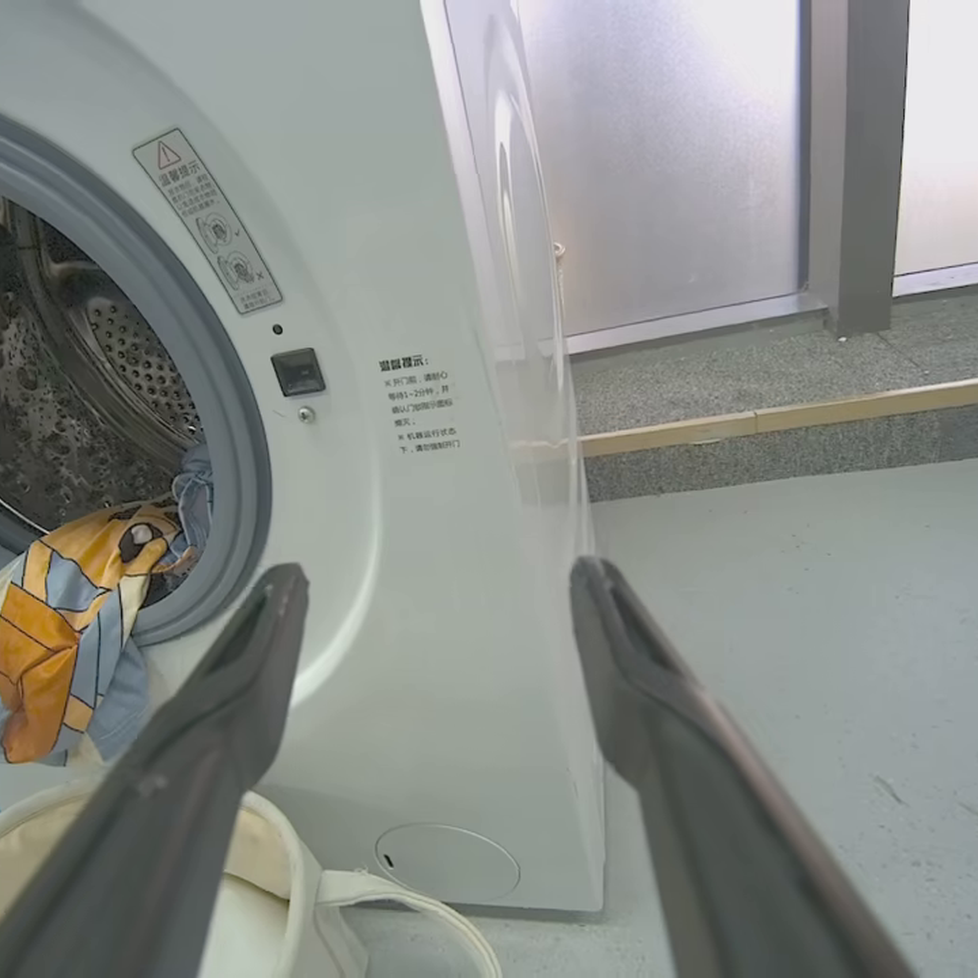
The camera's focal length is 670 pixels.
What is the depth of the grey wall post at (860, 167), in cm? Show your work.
True span ~ 14.0 cm
Endpoints: (807, 167), (899, 167)
Span in pixels = 899 - 807 = 92 px
Distance = focal length * true span / span in pixels = 670 * 14.0 / 92 = 102.0 cm
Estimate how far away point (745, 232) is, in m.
1.18
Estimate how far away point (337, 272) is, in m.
0.28
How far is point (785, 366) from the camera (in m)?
1.06
